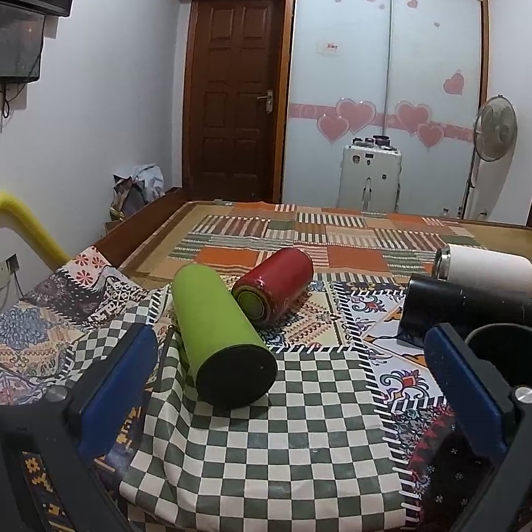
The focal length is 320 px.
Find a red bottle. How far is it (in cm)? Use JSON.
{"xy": [278, 284], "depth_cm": 33.1}
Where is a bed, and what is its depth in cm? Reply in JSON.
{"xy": [270, 446], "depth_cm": 19.1}
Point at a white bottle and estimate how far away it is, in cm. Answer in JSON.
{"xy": [485, 266], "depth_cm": 33.7}
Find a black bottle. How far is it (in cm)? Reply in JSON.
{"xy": [479, 310], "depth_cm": 28.3}
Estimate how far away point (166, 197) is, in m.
1.155
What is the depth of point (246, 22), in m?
2.320
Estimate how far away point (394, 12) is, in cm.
178.5
